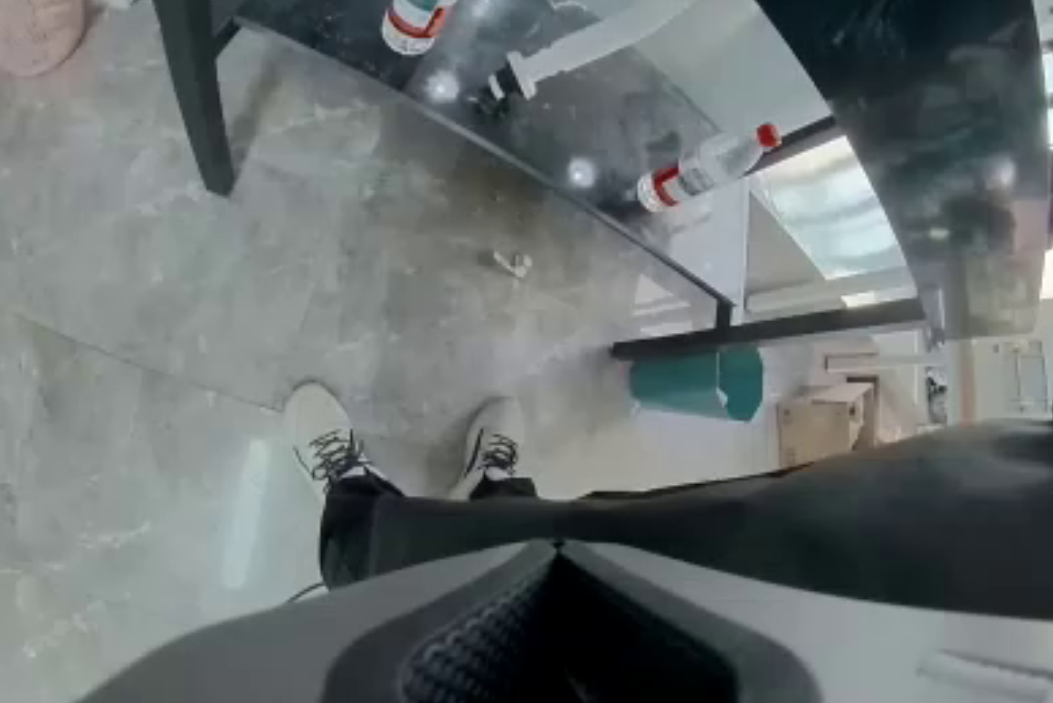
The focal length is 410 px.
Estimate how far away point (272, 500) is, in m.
0.574
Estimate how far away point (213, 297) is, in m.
0.546
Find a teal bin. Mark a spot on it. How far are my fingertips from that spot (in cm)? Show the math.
Where the fingertips would meet: at (581, 528), depth ≈ 11.0 cm
Teal bin: at (712, 384), depth ≈ 85.0 cm
Ahead = object depth − fingertip depth = 85.0 − 11.0 = 74.0 cm
Right of the fingertips ≈ 33.6 cm
Down from the fingertips ≈ 4.3 cm
Distance = √(ahead² + right² + down²) = √(74.0² + 33.6² + 4.3²) = 81.4 cm
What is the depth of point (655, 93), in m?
0.681
